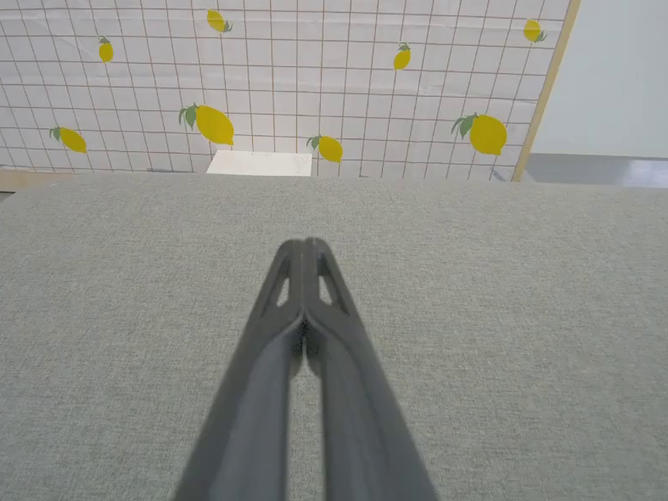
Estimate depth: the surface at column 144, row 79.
824 millimeters
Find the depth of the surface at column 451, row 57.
820 millimeters
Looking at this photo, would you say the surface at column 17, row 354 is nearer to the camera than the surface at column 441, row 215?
yes
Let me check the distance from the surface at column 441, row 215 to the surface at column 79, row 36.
820 millimeters
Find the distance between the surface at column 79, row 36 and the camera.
760 millimeters
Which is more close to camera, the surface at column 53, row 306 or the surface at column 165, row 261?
the surface at column 53, row 306
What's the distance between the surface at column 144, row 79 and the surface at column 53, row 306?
716 millimeters
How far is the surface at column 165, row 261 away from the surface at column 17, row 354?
114 millimeters
